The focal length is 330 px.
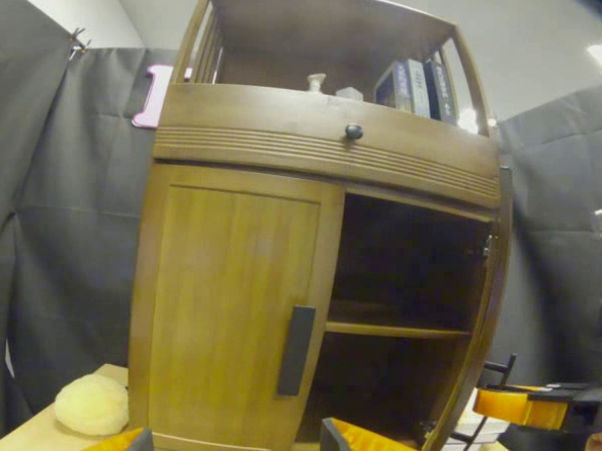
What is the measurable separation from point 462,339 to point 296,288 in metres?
0.34

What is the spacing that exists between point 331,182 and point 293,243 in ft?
0.40

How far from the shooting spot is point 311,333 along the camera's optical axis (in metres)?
0.47

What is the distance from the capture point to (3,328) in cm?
64.3

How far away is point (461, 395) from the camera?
0.45 meters

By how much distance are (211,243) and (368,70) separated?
78.8 centimetres

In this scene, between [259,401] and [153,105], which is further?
[153,105]

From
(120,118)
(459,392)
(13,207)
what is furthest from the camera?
(120,118)

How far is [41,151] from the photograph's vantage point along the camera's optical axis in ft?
2.82

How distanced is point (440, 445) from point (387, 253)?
58.3cm

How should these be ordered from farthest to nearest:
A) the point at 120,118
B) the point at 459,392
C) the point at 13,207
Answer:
the point at 120,118, the point at 13,207, the point at 459,392

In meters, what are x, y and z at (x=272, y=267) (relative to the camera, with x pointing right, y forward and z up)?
(-0.042, 0.477, -0.071)

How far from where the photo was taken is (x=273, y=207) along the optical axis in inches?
19.05

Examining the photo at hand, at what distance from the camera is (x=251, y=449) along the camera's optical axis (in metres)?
0.45

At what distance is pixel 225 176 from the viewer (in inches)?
18.70

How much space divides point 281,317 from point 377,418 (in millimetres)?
451

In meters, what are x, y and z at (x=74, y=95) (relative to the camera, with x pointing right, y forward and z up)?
(-0.822, 0.930, 0.621)

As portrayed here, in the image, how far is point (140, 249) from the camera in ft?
1.47

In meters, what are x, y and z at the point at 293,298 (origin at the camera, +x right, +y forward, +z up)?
(-0.009, 0.479, -0.126)

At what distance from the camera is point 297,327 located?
461 millimetres

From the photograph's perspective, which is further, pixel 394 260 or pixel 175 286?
pixel 394 260

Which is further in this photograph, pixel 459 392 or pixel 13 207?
pixel 13 207

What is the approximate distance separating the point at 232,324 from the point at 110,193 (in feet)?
2.60
